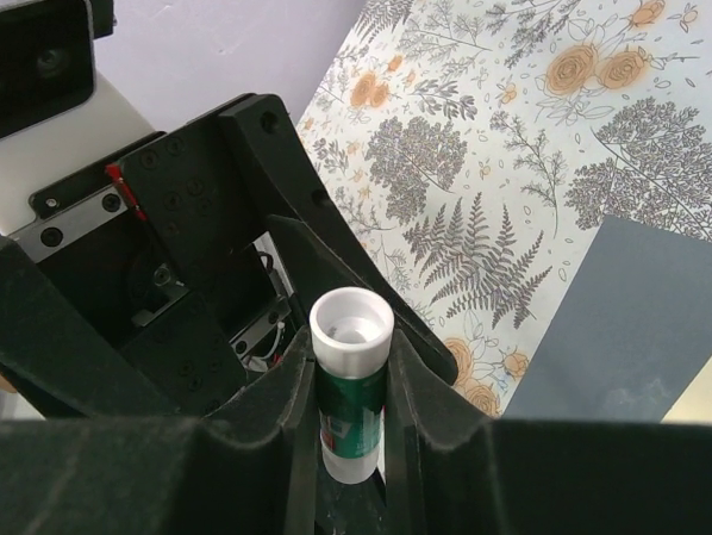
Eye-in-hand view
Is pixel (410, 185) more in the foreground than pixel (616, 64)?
nope

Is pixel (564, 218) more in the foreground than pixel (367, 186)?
yep

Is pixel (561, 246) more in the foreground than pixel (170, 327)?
nope

